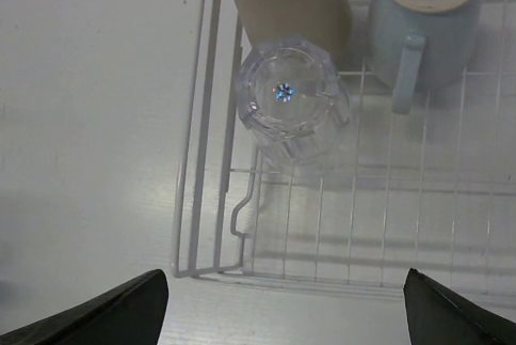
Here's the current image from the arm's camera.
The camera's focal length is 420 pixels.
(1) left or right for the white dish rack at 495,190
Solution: Right
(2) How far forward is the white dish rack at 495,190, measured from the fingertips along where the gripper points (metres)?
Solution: 0.176 m
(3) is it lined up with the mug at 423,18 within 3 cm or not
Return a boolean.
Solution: False
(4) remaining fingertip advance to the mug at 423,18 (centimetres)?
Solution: 17.7 cm
